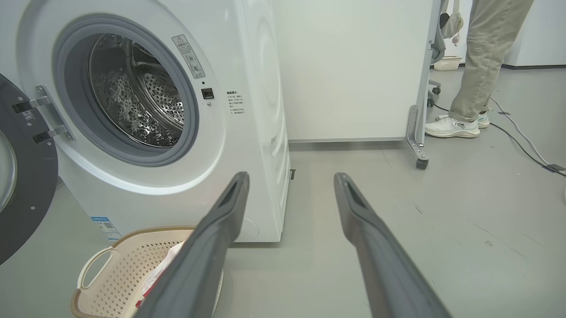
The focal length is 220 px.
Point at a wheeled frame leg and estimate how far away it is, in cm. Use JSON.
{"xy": [413, 145], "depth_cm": 96.7}
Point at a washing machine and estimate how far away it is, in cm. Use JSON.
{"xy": [144, 75], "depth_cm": 79.0}
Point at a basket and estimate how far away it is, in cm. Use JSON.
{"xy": [105, 299], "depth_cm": 47.1}
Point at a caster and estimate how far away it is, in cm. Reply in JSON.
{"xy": [421, 162], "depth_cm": 88.8}
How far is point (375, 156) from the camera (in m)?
1.03
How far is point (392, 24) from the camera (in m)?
0.78
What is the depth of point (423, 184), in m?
0.82
